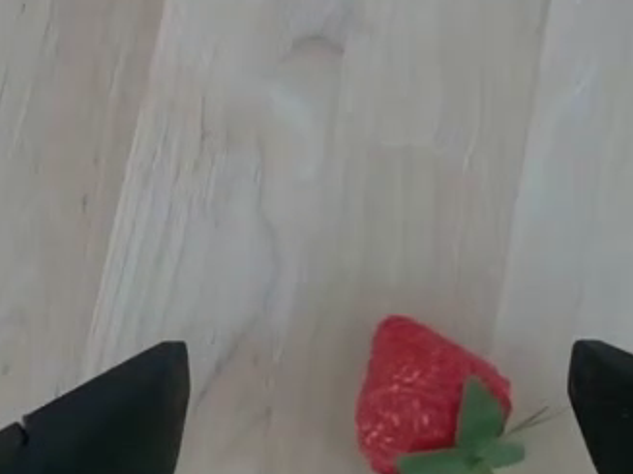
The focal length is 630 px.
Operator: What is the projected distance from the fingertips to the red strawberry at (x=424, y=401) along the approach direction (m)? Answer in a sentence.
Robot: For the fingertips to be even with the red strawberry at (x=424, y=401), the arm must advance 0.013 m.
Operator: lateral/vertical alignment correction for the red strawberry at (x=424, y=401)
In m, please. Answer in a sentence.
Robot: For the TCP to aim directly at the red strawberry at (x=424, y=401), the required in-plane correction is 0.009 m to the right and 0.013 m down.
